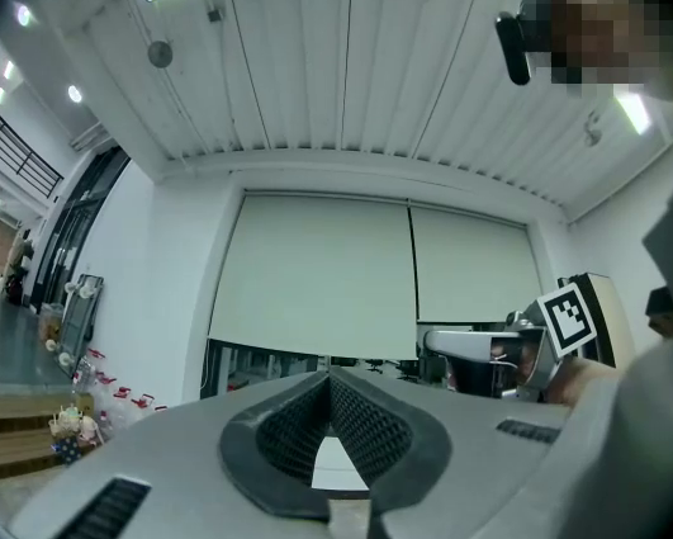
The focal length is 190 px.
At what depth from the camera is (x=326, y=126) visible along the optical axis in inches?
53.84

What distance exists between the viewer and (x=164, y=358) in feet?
3.322

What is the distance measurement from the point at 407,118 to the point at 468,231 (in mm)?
1161

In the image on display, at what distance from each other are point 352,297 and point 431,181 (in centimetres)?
122.2

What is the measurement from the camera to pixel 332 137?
1.466m

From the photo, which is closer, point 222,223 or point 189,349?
point 189,349

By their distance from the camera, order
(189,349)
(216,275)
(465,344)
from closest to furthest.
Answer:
(465,344) < (189,349) < (216,275)

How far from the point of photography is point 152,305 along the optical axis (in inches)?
44.87

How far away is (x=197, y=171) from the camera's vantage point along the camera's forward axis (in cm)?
155.4

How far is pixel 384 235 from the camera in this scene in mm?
1607

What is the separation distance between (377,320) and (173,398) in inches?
63.72

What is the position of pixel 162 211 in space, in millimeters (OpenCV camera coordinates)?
(-1718, -603, 1445)

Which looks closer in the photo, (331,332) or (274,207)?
(331,332)

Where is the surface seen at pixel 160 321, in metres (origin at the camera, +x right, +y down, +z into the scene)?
(-1.351, 0.393, 1.102)

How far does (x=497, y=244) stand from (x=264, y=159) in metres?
2.405

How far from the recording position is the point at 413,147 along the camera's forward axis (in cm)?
145.8

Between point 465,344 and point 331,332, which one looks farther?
point 331,332

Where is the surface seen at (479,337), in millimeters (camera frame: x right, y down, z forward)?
(144, 67, 160)

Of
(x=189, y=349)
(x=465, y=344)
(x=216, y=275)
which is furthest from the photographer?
(x=216, y=275)

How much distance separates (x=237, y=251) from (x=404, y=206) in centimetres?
157.9

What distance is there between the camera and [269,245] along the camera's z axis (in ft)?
5.087

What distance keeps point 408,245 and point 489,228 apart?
101.8 centimetres

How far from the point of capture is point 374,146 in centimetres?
150.9
